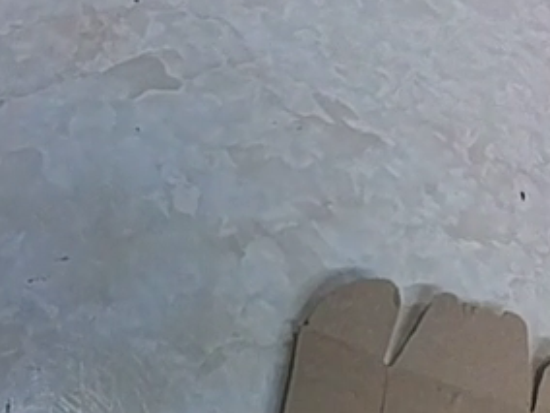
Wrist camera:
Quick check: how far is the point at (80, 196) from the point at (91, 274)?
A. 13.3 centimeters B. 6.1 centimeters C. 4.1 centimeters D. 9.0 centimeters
C
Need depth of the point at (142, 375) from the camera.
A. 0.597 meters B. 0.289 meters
B
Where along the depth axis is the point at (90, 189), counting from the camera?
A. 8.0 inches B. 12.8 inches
B
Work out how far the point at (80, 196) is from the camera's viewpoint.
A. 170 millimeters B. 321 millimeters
B
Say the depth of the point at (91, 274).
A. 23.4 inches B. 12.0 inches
B
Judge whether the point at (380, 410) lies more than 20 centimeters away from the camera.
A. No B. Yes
B
